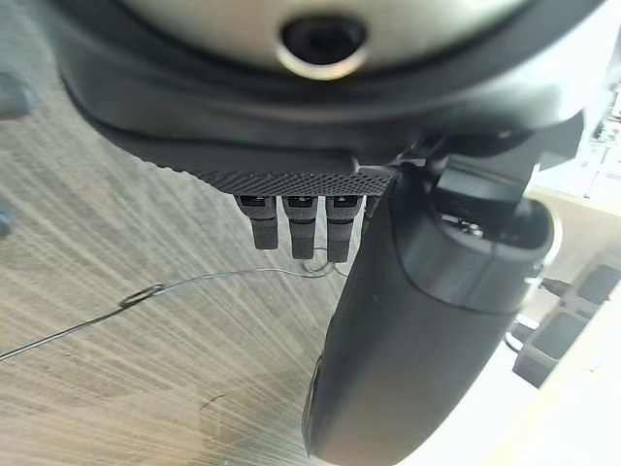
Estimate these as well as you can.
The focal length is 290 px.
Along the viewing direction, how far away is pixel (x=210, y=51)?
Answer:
4.2 cm
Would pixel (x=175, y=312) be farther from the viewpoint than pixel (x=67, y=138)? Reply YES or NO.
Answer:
YES
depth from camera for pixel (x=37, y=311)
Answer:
59.3 cm
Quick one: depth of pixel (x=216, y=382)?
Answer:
103.0 cm
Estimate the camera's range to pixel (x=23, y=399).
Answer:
64.5 cm
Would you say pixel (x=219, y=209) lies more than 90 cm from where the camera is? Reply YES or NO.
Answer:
NO
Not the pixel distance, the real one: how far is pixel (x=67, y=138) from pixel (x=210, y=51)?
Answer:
65.0 cm
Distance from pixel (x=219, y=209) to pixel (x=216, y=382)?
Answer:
64.7 cm
